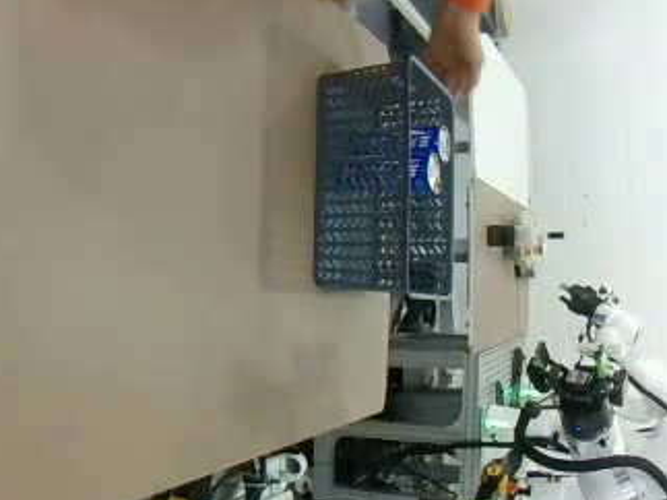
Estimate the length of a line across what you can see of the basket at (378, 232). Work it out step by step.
Real size ~ 28.3 cm
Opposite edges: (384, 65), (384, 290)
Apparent size = 290 - 65 = 225 px
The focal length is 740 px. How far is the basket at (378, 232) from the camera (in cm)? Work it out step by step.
Depth = focal length * real size / apparent size = 740 * 28.3 / 225 = 93.1 cm
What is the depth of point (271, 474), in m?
1.13
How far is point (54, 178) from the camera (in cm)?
54.3
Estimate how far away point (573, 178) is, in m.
3.87
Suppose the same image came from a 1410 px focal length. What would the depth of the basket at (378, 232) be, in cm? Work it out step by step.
Depth = focal length * real size / apparent size = 1410 * 28.3 / 225 = 177.3 cm
